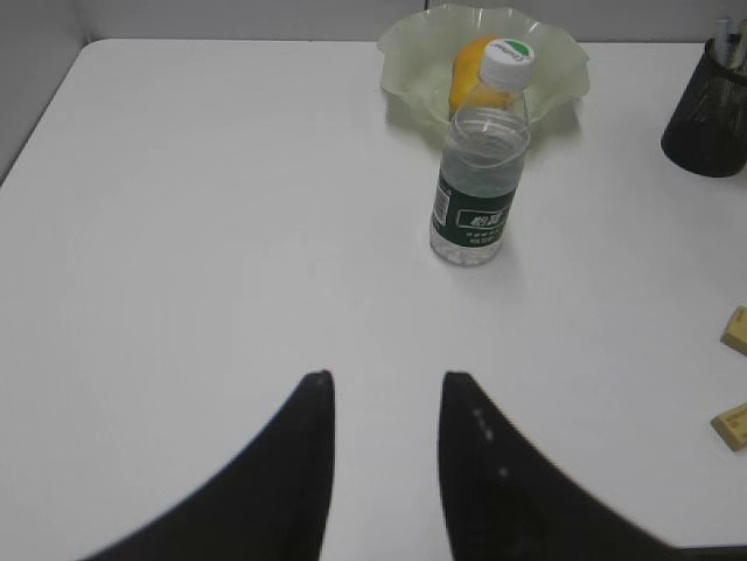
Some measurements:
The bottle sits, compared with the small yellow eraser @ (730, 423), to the left in the photo.
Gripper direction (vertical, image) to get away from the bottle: down.
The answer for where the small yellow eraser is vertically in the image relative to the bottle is down.
